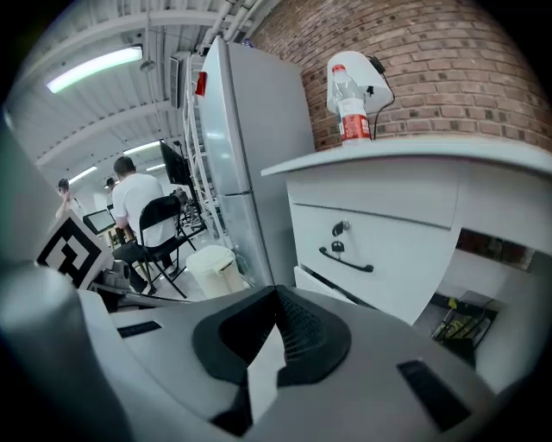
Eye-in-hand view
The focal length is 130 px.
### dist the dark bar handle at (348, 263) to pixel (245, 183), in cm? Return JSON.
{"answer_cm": 45.0}

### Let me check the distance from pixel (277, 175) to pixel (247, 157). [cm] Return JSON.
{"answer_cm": 16.6}

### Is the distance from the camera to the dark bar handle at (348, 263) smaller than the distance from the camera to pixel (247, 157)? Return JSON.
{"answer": true}

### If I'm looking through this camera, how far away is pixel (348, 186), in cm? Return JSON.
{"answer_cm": 18.2}

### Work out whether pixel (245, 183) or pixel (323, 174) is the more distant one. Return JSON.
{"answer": "pixel (245, 183)"}

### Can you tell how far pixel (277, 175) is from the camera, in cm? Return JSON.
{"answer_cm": 59.3}

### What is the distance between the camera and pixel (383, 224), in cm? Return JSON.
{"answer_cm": 15.0}

